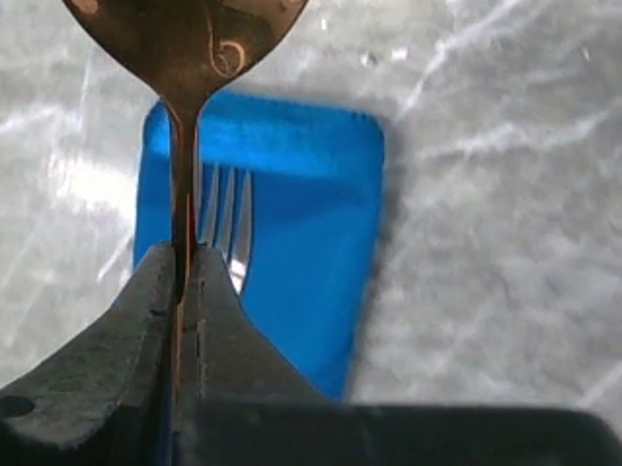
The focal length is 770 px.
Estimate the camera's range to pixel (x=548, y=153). Approx. 25.2 centimeters.
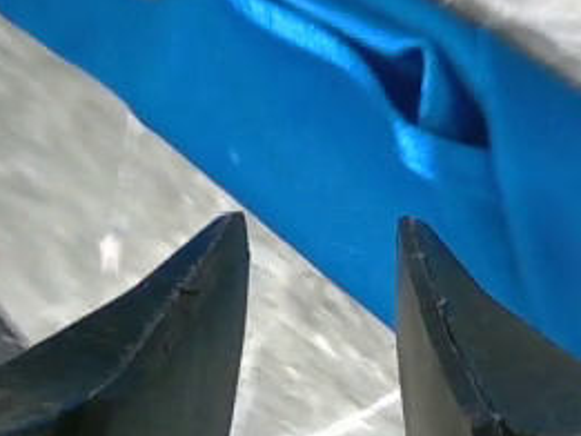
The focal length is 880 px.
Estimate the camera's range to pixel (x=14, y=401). Approx. 7.7 centimeters.
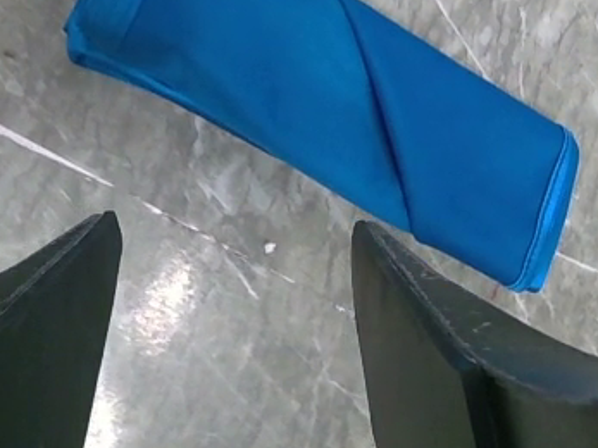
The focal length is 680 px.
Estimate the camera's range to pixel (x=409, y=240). Approx. 33.6 centimeters.
